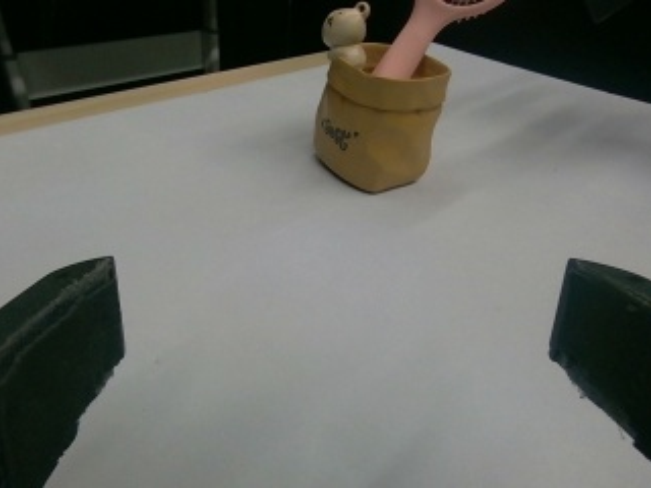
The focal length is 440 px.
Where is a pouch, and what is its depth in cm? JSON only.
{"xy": [379, 112], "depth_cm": 26.2}
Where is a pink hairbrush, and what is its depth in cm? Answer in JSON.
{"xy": [416, 35], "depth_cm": 27.7}
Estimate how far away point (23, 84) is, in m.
1.417
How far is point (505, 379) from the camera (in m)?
0.190
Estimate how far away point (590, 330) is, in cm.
7.5
